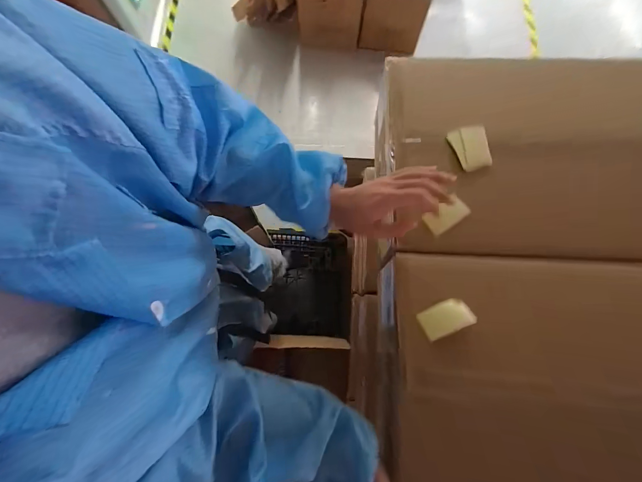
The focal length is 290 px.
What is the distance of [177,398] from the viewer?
0.30 meters

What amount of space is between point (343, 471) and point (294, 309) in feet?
3.73

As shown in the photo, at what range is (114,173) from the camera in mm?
239

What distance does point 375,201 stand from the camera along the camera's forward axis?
364 millimetres

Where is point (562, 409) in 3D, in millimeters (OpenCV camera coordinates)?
(460, 322, 550)

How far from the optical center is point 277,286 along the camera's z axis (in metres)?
1.55

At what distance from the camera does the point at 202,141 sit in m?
0.34

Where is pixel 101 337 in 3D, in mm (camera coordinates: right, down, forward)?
(-164, 72, 214)

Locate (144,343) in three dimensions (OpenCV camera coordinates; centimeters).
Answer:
(-17.5, 10.2, 28.6)

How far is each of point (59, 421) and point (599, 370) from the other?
56.8cm

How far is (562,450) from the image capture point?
49.4cm

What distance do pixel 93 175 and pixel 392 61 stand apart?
55.0cm

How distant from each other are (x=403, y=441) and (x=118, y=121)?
2.062ft

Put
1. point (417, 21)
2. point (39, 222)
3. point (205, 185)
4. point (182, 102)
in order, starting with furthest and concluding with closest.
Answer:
point (417, 21)
point (205, 185)
point (182, 102)
point (39, 222)

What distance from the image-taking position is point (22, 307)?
0.601ft

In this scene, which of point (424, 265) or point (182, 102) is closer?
point (182, 102)

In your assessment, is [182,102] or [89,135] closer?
[89,135]

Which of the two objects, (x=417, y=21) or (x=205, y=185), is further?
(x=417, y=21)

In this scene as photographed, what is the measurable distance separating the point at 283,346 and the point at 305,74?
2.06 m

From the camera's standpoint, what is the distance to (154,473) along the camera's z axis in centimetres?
26.4

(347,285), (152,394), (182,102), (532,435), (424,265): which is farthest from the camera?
(347,285)

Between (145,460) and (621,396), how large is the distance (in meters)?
0.55

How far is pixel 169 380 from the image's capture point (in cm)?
29.6
